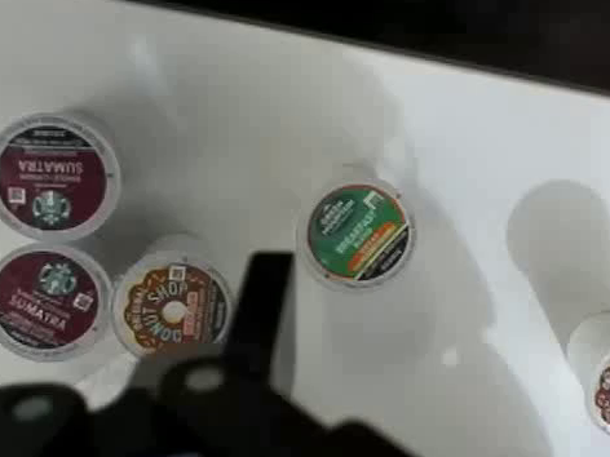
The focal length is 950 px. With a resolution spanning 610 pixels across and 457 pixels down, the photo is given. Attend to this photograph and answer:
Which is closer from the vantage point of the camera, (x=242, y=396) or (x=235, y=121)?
(x=242, y=396)

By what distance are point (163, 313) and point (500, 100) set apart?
0.567 ft

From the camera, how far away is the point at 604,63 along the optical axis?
1324 mm

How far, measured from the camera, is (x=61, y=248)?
14.72 inches

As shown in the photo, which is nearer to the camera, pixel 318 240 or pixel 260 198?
pixel 318 240

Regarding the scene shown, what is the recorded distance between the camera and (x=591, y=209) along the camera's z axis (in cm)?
43.4

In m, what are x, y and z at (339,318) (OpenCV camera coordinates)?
(0.016, 0.041, 0.439)

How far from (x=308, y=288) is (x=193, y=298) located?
69mm

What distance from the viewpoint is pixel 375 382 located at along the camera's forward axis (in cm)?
44.9

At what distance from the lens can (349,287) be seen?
0.390 m

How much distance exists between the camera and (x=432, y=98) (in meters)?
0.413

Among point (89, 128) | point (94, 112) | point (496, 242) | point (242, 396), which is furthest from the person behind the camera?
point (496, 242)

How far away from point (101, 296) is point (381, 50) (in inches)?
6.14

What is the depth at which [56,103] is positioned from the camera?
40.2cm

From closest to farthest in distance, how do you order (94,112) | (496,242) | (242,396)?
(242,396)
(94,112)
(496,242)

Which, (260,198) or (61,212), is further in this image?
(260,198)

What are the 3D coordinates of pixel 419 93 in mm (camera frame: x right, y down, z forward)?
(50, -59, 412)

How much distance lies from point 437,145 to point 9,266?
18.5 centimetres

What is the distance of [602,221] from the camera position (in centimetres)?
43.6

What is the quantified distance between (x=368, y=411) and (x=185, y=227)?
12.4 cm

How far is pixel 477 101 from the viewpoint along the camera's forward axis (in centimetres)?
41.5

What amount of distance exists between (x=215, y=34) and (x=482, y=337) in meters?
0.187

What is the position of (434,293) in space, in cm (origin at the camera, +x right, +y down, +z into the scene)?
(6.1, 3.0, 43.9)
